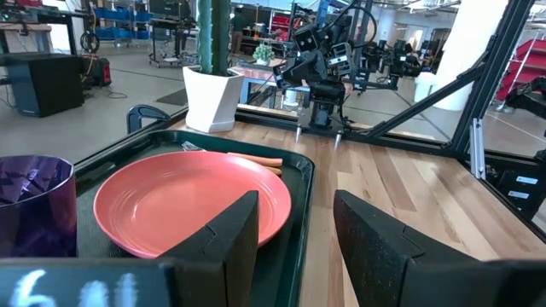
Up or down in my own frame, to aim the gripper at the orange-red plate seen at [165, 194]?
You'd move down.

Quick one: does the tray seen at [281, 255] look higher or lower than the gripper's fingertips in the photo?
The tray seen at [281, 255] is lower in the photo.

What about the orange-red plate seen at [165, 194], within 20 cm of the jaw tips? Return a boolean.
False

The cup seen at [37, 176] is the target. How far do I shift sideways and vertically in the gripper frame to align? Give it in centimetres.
The gripper should go 23.2 cm to the left and 4.9 cm down.

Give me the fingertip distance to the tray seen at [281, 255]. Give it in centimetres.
Around 24.7 cm, I'd say.

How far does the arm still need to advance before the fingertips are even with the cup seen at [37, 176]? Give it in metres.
Close to 0.136 m.

